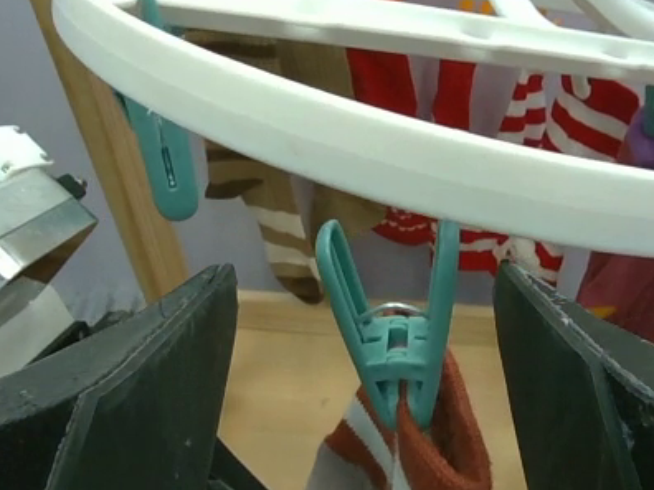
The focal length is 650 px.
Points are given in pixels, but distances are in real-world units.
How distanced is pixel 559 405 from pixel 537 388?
12 mm

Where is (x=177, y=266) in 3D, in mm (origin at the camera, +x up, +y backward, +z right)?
(-16, -511, -114)

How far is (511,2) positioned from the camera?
256 millimetres

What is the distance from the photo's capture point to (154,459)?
9.7 cm

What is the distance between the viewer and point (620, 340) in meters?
0.09

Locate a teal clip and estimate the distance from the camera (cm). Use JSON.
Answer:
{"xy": [393, 353], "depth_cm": 15.7}

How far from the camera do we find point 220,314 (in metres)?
0.13

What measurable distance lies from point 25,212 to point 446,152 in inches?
4.61

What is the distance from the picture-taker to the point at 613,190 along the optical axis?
4.75 inches

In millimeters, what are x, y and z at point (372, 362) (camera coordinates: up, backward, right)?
(-28, -157, 11)

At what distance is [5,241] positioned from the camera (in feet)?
0.54

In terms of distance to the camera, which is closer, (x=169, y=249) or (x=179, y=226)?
(x=169, y=249)

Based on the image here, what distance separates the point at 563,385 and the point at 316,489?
5.60 inches

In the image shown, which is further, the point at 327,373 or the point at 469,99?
the point at 327,373

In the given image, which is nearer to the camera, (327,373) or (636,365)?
(636,365)

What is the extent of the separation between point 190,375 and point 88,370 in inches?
1.10

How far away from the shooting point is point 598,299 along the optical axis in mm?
429

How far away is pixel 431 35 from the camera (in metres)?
0.21
